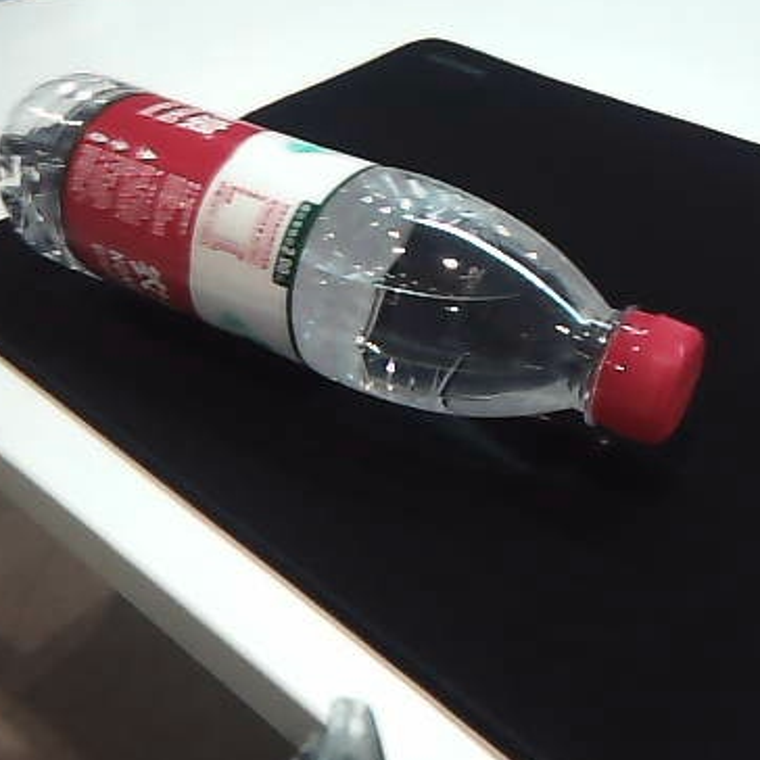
Operator: I'm curious how wide the bottle seen at (364,270) is.
Robot: Approx. 2.3 inches
Operator: What's the z-distance of the bottle seen at (364,270) from the camera?
Robot: Approx. 9.7 inches
